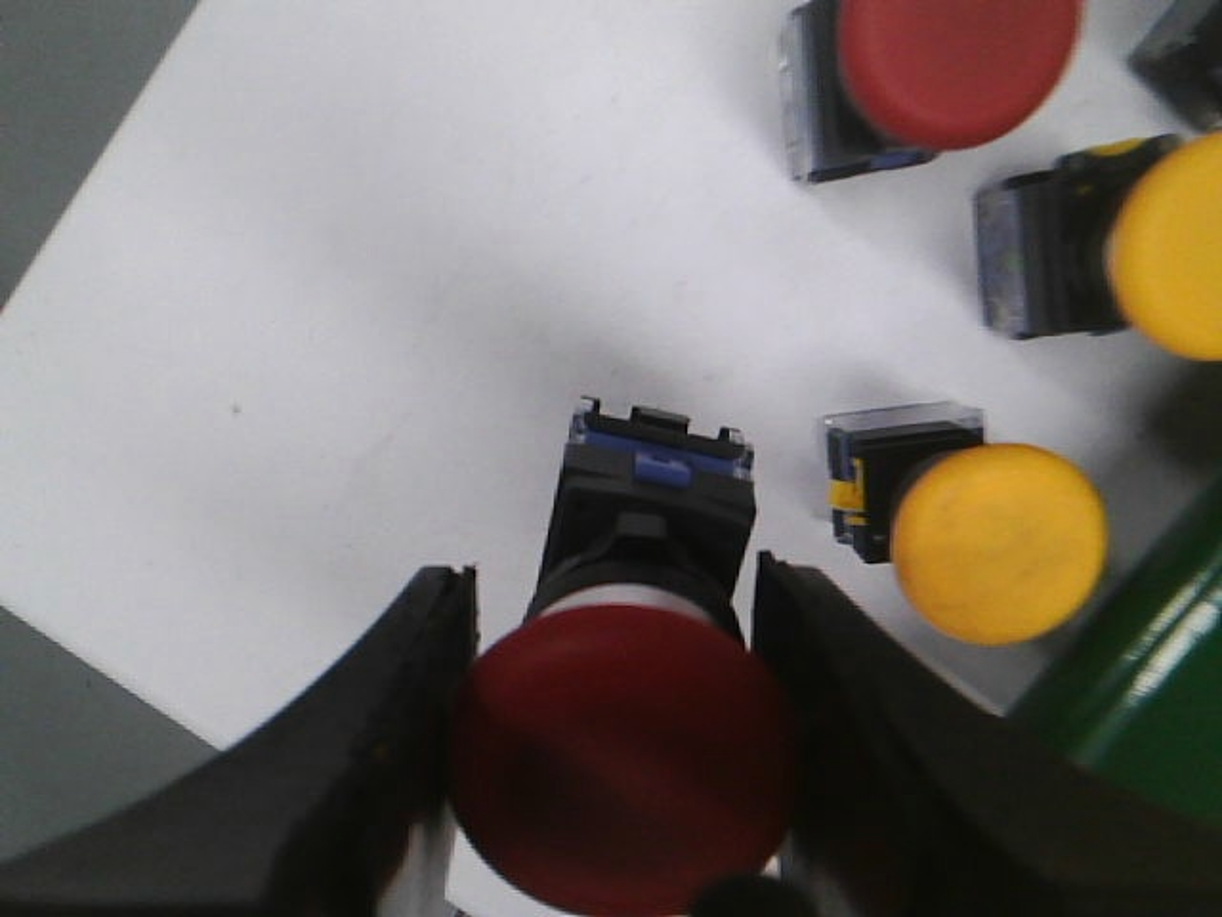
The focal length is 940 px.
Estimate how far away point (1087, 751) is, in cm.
18.0
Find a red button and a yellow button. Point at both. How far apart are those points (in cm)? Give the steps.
Red button: pixel (944, 75), depth ≈ 15.4 cm
Yellow button: pixel (999, 533), depth ≈ 17.0 cm
Difference across the image ≈ 7.8 cm
Depth difference = 17.0 − 15.4 = 1.6 cm
Distance = √(difference across the image² + depth difference²) = √(7.8² + 1.6²) = 8.0 cm
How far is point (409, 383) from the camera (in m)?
0.239
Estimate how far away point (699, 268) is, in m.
0.235
